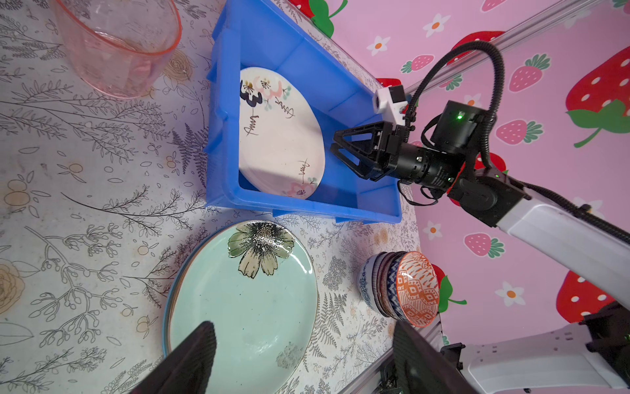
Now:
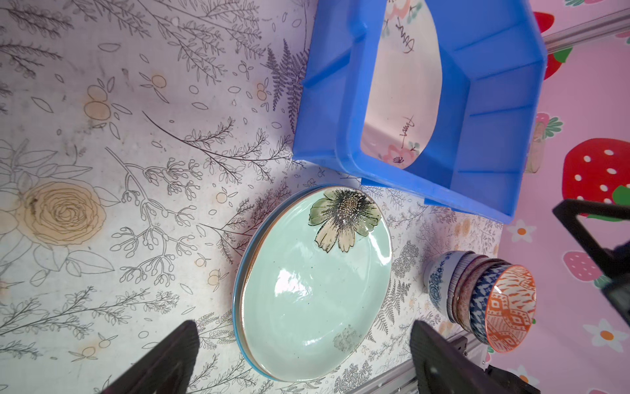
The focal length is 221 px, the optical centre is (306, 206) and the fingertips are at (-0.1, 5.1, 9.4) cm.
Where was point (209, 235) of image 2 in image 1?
[133, 285]
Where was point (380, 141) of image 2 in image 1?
[282, 181]
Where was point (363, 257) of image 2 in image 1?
[289, 276]
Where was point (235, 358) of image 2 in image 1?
out of view
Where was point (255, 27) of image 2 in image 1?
[159, 118]
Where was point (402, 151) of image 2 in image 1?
[304, 186]
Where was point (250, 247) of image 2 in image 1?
[172, 288]
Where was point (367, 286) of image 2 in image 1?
[299, 302]
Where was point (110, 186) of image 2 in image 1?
[29, 259]
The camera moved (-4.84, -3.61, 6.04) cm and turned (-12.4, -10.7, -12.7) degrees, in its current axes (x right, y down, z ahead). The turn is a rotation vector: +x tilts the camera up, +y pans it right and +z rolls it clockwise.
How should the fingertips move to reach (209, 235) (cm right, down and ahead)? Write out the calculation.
In image 1: (133, 285)
Lens distortion: small, but non-square pixels can throw off triangulation
Depth ≈ 19.2 cm
Right of the camera ≈ -8.4 cm
Down from the camera ≈ 2.3 cm
From the fingertips = (right, down, depth) − fingertips = (-8.4, 2.3, 19.2) − (-0.1, 5.1, 9.4) = (-8.3, -2.8, 9.8) cm
Between the fingers? no
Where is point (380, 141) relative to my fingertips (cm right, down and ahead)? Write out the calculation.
In image 1: (282, 181)
Lens distortion: small
Corrected for the turn = (282, 181) rotated by (12.4, 10.7, 12.7) degrees = (335, 131)
Parallax in x = 335 − 380 = -45 px
Pixels from centre = 335 − 306 = 29 px
Depth = (focal length × move right − pixels from centre × move ahead) ÷ parallax = (221 × (-4.84) − 29 × 6.04) ÷ (-45) = (-1069.64 − 175.16) ÷ (-45) = -1244.8 ÷ (-45) = 27.7 cm
Right of the camera ≈ 9.3 cm
Down from the camera ≈ -7.6 cm
From the fingertips = (right, down, depth) − fingertips = (9.3, -7.6, 27.7) − (-0.1, 5.1, 9.4) = (9.4, -12.7, 18.3) cm
Between the fingers? no
